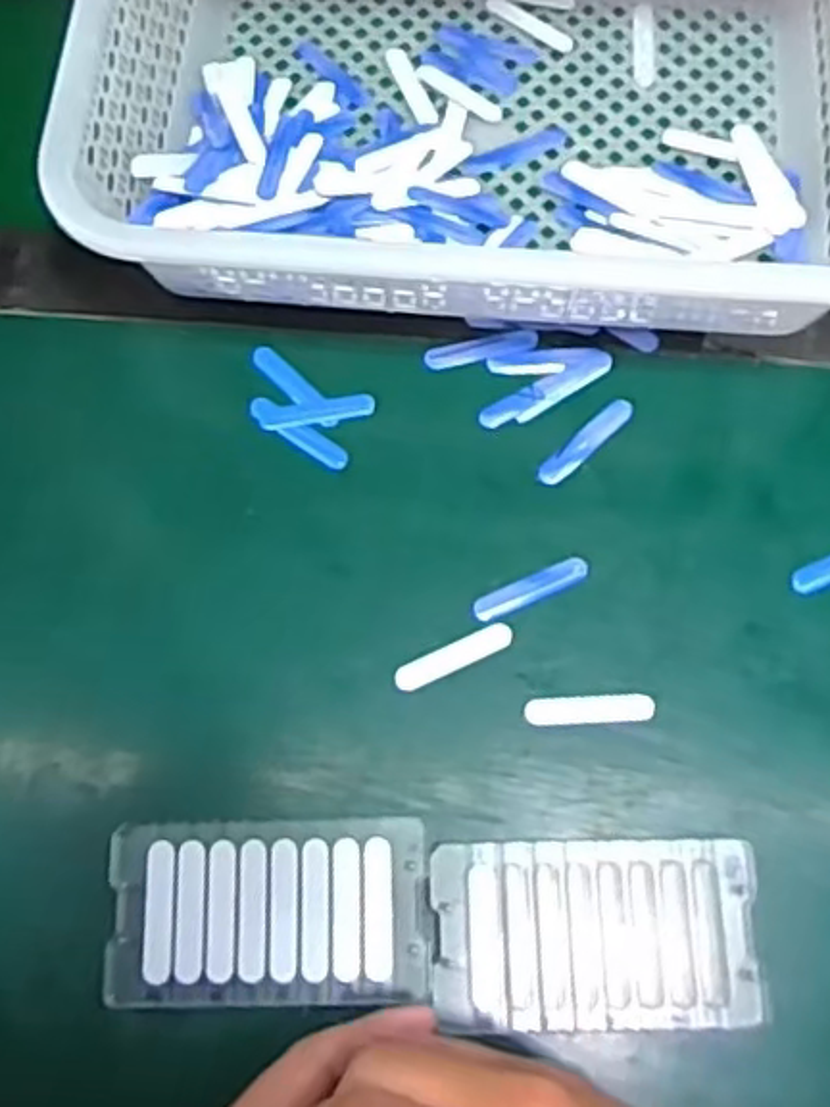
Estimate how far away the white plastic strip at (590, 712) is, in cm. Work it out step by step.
Edge pixels: (523, 713), (655, 707)
True size ≈ 5.4 cm
Apparent size = √((655 − 523)² + (713 − 707)²) = 132 px
Focal length ≈ 1080 px
Depth = focal length × true size / apparent size = 1080 × 5.4 / 132 = 44.2 cm
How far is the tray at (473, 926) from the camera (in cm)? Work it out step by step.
Edge pixels: (113, 906), (752, 947)
True size ≈ 24.2 cm
Apparent size = √((752 − 113)² + (947 − 906)²) = 640 px
Depth = focal length × true size / apparent size = 1080 × 24.2 / 640 = 40.8 cm
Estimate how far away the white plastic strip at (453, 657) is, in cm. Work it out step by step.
Edge pixels: (395, 685), (511, 630)
True size ≈ 5.3 cm
Apparent size = √((511 − 395)² + (685 − 630)²) = 128 px
Depth = focal length × true size / apparent size = 1080 × 5.3 / 128 = 44.7 cm
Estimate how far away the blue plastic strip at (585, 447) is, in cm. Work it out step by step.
Edge pixels: (541, 483), (630, 401)
True size ≈ 5.3 cm
Apparent size = √((630 − 541)² + (483 − 401)²) = 121 px
Depth = focal length × true size / apparent size = 1080 × 5.3 / 121 = 47.3 cm
